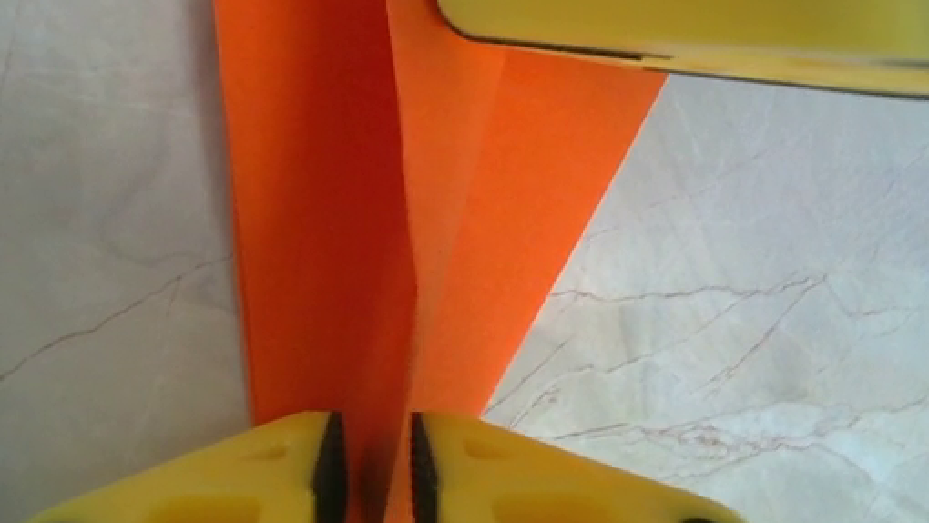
How far in front of the end effector tip, along its axis, is the orange paper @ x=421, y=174?
A) 7.4 centimetres B) 4.8 centimetres C) 2.1 centimetres D) 3.2 centimetres
Answer: C
Q: lateral offset of the orange paper from the end effector's fingertips.
Answer: Right 0.7 centimetres
